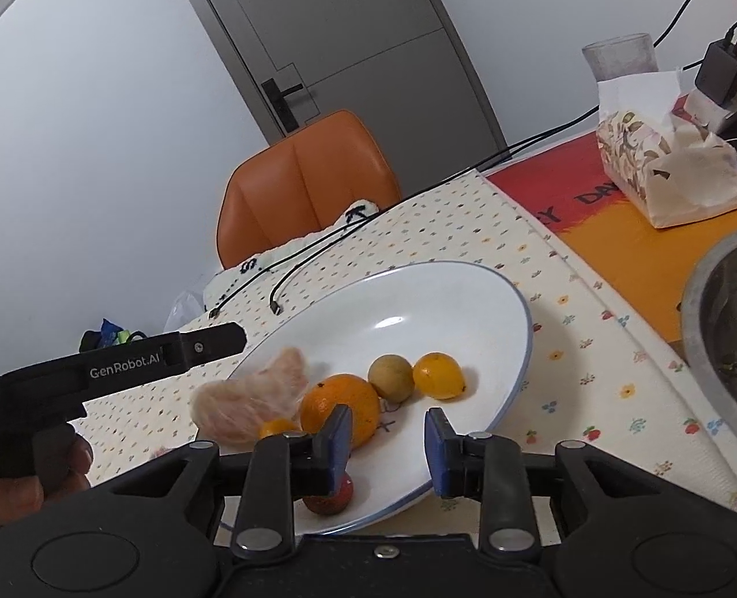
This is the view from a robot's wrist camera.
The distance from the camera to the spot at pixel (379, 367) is 231 millimeters.
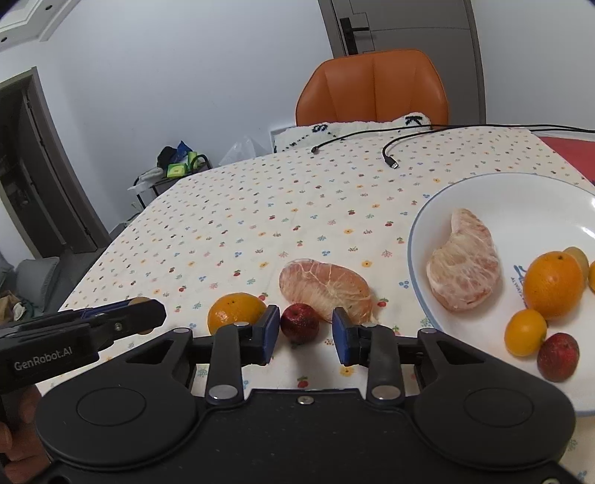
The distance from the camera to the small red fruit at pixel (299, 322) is 159 millimeters.
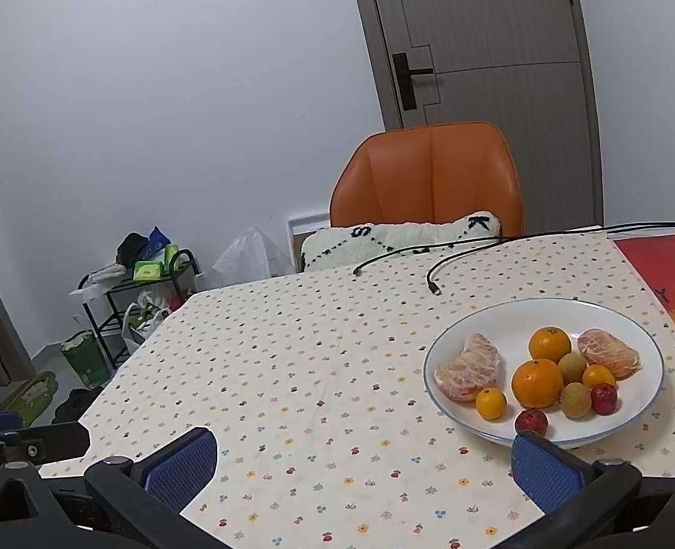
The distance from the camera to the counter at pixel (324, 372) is 482 millimeters.
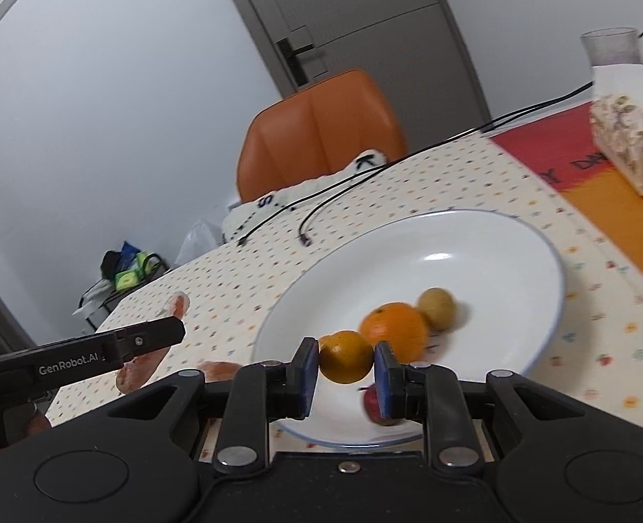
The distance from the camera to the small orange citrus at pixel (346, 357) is 129 millimeters.
